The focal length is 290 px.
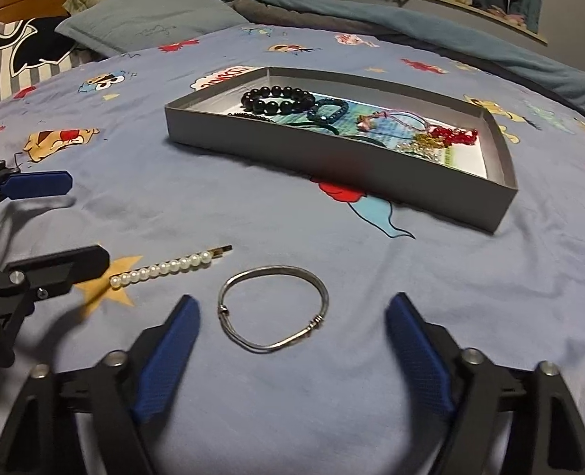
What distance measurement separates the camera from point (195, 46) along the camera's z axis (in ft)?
1.987

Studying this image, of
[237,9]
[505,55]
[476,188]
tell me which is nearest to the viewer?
[476,188]

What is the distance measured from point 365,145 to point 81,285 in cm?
18.7

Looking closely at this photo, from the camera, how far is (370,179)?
183 mm

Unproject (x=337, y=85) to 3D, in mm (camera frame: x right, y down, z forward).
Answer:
(57, -191, 329)

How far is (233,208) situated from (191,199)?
3.2cm

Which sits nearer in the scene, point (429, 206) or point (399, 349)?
point (399, 349)

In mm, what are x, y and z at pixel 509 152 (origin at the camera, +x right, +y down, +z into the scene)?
(168, -63, 173)

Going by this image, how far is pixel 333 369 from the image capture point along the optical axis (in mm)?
100

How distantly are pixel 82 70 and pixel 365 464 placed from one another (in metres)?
0.848

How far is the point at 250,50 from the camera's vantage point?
0.598 meters

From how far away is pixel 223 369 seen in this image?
0.102 meters

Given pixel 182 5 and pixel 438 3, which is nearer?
pixel 182 5

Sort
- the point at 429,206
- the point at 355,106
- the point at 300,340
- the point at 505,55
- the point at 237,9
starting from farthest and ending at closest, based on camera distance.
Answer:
the point at 237,9
the point at 505,55
the point at 355,106
the point at 429,206
the point at 300,340

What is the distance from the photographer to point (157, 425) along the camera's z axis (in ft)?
0.273

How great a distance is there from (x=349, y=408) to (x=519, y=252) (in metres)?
0.147

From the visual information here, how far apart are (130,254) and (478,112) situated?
0.361 m

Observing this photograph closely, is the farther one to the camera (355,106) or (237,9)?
(237,9)

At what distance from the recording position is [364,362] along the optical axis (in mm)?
101

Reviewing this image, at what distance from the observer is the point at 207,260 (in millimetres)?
141

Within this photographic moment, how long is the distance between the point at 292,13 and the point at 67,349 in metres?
1.285

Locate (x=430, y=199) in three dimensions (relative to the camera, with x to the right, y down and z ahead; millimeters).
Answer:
(89, -24, 171)

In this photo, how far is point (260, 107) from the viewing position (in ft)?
0.971
